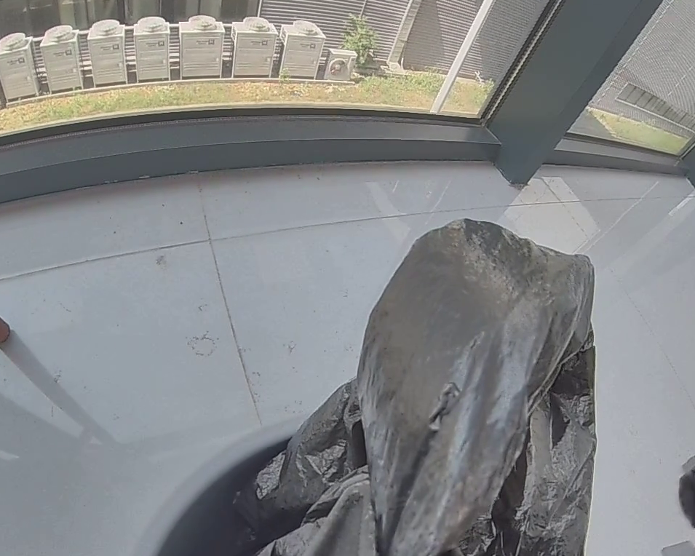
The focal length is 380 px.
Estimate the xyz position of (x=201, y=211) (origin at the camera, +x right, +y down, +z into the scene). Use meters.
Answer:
(-0.215, -0.098, 0.537)

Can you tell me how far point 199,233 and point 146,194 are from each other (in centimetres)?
11.3

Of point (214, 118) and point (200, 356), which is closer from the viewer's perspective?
point (200, 356)

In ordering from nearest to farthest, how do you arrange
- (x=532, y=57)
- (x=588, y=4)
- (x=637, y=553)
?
(x=637, y=553)
(x=588, y=4)
(x=532, y=57)

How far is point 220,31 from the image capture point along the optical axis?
1.656ft

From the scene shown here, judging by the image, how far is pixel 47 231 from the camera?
448 millimetres

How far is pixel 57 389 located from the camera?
348mm

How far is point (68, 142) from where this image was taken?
0.483m

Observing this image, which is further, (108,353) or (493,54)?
(493,54)

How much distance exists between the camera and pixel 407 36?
612 mm

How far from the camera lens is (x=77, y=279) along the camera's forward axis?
1.398 feet

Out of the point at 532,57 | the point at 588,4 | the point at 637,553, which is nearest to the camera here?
the point at 637,553

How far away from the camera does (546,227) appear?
755 millimetres

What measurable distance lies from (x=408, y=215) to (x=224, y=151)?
322mm

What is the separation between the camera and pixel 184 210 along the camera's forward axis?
0.529 m

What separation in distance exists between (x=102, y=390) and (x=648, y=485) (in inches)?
31.33

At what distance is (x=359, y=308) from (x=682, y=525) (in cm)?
67.6

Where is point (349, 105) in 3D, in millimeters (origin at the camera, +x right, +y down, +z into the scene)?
(2, -332, 697)

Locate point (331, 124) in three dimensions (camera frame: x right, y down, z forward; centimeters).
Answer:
(-3.0, -27.6, 65.8)

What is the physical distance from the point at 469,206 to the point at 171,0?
2.012 ft

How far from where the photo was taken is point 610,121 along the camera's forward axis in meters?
1.011

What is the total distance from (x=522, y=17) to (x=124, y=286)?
83.7 cm
